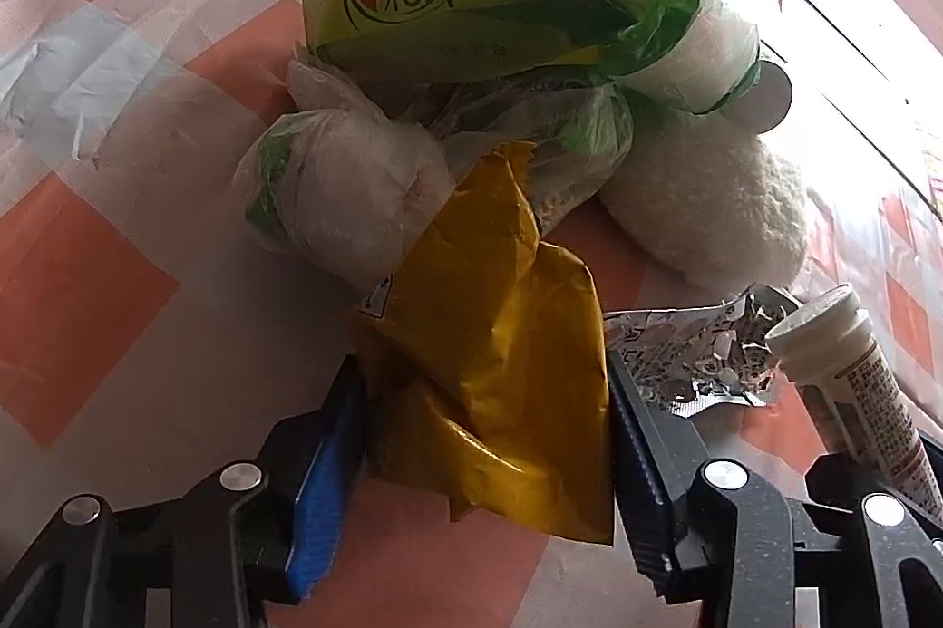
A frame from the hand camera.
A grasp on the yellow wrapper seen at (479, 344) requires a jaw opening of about 4.7 centimeters.
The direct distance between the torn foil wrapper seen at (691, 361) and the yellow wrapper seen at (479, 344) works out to 8.8 centimeters.
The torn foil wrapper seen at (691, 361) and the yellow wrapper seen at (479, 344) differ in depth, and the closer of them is the yellow wrapper.
